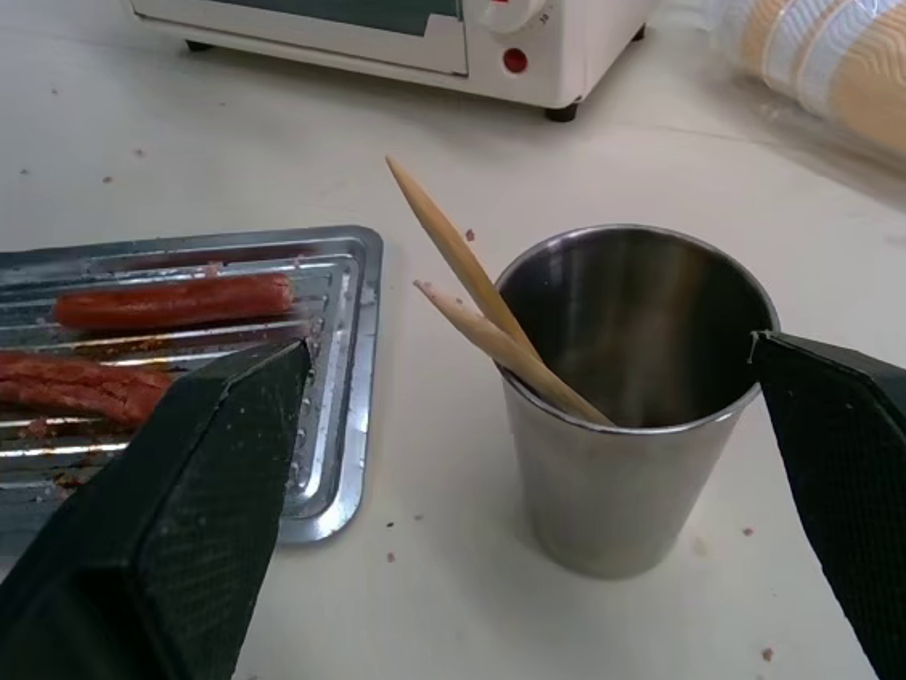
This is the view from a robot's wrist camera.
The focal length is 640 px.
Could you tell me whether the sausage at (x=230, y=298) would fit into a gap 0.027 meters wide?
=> Yes
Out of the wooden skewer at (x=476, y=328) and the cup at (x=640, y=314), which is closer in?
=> The wooden skewer
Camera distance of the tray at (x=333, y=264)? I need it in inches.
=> 10.7 inches
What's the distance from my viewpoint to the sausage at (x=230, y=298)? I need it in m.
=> 0.245 meters
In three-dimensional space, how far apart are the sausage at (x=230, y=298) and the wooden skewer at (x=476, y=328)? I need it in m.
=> 0.154 meters
